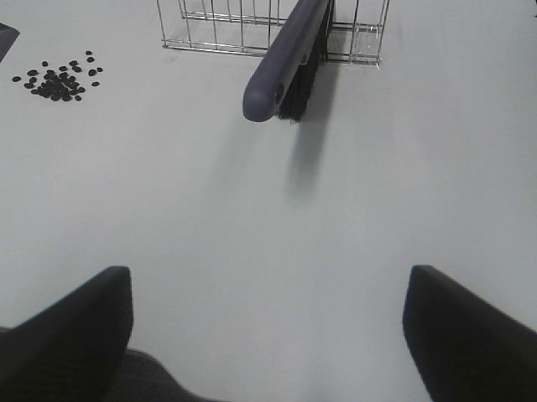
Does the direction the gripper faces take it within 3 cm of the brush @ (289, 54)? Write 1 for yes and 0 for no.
0
